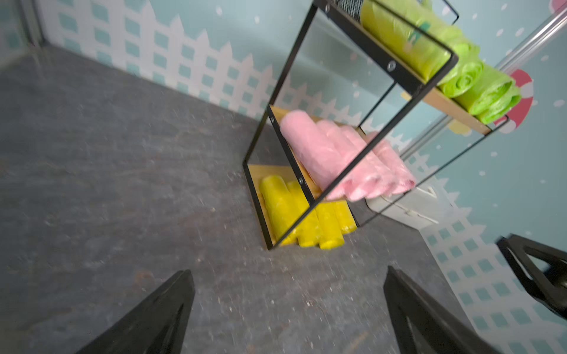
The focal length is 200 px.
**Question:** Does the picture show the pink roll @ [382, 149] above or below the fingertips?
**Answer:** above

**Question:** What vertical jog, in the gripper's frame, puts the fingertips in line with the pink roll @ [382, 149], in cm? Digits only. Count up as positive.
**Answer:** -5.6

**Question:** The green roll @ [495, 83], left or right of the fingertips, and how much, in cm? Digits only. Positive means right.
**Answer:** 25.0

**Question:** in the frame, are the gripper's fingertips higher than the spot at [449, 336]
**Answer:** yes

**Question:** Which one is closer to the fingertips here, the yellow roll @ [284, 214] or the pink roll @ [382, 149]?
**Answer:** yellow roll

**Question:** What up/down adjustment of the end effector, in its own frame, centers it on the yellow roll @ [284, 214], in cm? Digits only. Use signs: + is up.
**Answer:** -15.3

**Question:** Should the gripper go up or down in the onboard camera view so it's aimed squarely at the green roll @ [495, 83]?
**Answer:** up

